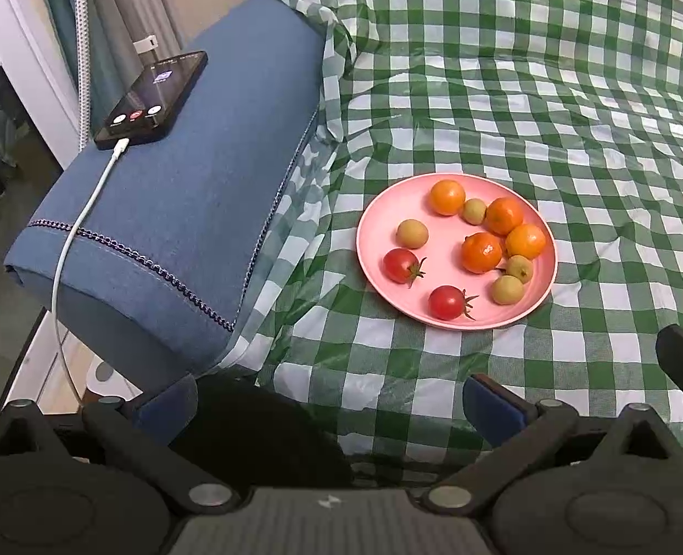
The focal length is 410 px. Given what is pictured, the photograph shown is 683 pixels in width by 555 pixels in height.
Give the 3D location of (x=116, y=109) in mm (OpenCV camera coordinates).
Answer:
(-218, -164, 329)

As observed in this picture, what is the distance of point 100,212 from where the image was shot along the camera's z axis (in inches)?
10.16

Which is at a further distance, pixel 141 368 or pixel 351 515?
pixel 141 368

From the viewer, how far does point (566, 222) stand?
40.8cm

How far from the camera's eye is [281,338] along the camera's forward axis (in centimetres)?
34.1

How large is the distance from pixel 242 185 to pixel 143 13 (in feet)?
2.468

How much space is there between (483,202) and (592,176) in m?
0.189

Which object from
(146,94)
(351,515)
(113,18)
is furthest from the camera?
(113,18)

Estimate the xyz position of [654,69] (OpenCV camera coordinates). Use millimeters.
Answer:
(594, -389, 522)

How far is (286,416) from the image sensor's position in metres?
0.316

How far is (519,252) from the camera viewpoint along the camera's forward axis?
36.6cm

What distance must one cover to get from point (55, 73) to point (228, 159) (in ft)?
2.739

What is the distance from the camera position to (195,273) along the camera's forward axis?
0.286 metres

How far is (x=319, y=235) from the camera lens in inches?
16.32

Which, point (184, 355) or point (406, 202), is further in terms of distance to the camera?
point (406, 202)

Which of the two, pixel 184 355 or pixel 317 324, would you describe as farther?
pixel 317 324

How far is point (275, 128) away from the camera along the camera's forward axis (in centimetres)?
40.6

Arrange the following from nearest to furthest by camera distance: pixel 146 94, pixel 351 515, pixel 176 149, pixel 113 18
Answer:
pixel 351 515 → pixel 176 149 → pixel 146 94 → pixel 113 18

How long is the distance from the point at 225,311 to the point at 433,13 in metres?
0.590

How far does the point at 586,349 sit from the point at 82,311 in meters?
0.417

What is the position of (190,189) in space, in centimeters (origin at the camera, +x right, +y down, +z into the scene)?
(-11.8, -6.9, 29.9)

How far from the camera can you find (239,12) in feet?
1.705
